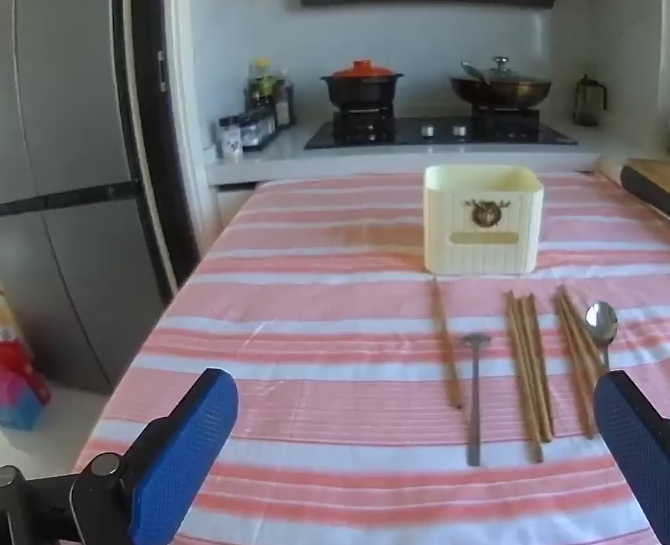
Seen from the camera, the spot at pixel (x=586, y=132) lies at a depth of 114.4 centimeters.
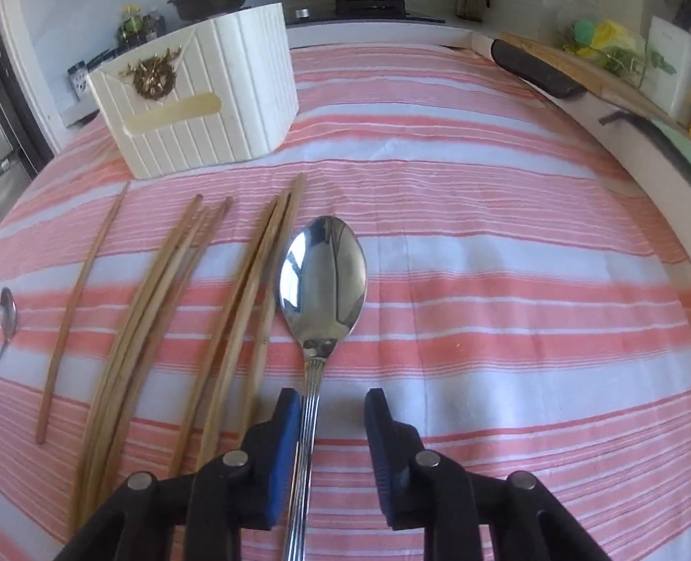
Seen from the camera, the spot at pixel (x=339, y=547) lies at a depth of 8.5 centimeters.
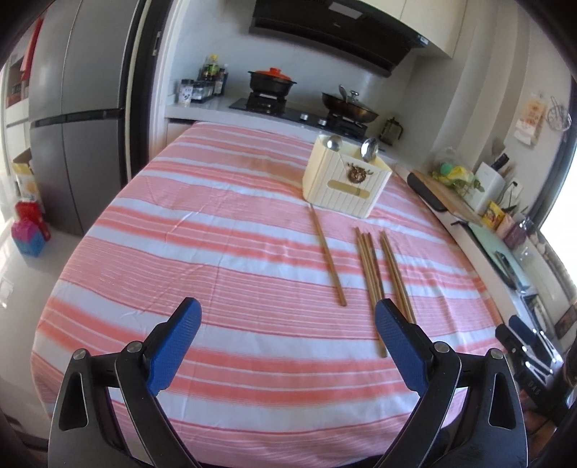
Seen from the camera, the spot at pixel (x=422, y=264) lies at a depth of 41.4 centimeters.
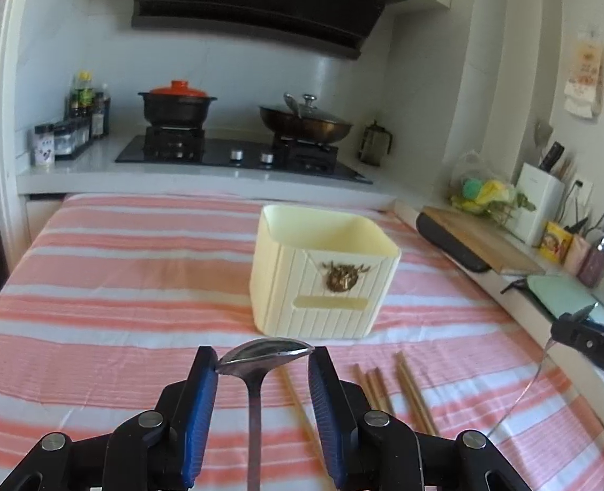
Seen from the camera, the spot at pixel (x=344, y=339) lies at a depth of 41.5 centimeters.
